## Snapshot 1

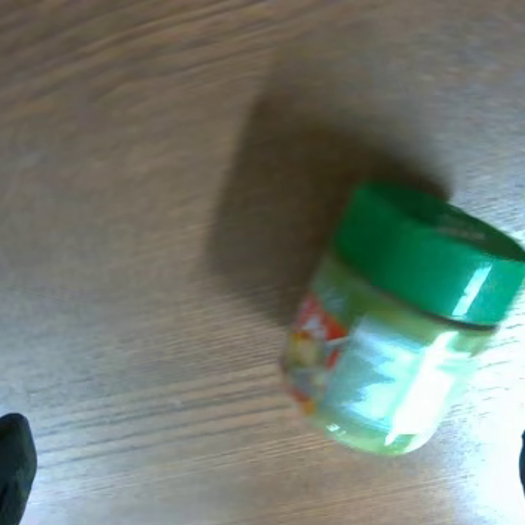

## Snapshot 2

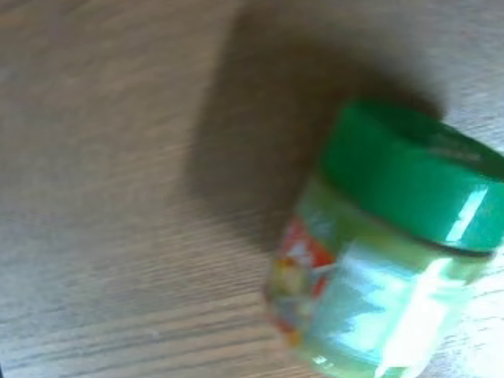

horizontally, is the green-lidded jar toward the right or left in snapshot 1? right
